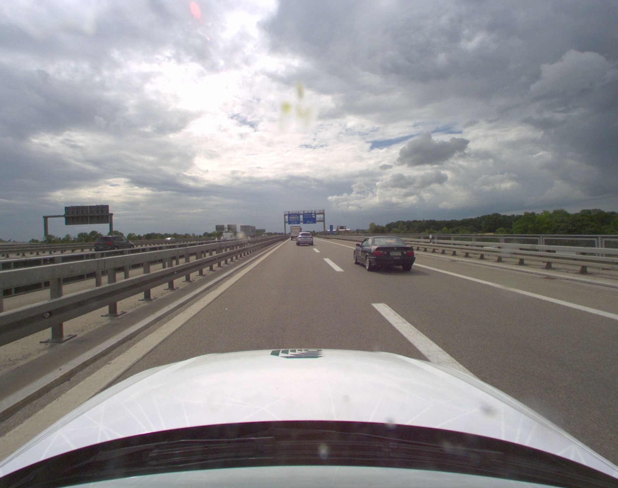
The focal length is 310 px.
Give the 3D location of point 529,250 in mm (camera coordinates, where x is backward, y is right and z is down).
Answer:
(-12148, 8106, 209)

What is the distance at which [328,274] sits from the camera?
37.2ft

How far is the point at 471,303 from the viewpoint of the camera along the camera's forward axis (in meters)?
6.69

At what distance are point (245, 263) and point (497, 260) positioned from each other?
11.3 meters

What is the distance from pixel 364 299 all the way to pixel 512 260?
1032cm

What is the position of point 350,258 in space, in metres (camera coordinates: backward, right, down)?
(-17.93, 2.26, 0.78)

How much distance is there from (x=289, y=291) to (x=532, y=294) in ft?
18.6

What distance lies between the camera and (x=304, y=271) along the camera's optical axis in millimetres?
11994

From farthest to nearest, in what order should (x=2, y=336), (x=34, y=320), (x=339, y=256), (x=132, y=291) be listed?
(x=339, y=256) → (x=132, y=291) → (x=34, y=320) → (x=2, y=336)

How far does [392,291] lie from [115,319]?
6.04 m

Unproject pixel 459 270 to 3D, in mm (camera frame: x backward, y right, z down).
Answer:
(-12130, 5557, 952)

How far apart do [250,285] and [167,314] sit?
340cm

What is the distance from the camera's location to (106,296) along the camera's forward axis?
475 centimetres

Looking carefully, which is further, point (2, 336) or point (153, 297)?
point (153, 297)

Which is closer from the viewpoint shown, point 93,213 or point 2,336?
point 2,336

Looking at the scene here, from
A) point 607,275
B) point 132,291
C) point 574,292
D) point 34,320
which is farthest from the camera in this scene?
point 607,275

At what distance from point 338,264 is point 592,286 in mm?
8477

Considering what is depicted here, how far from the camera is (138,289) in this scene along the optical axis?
18.6ft

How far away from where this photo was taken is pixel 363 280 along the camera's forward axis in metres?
10.0

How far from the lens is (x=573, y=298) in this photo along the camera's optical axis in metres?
7.15

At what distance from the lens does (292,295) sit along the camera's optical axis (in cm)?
758

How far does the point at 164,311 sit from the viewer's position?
581 cm
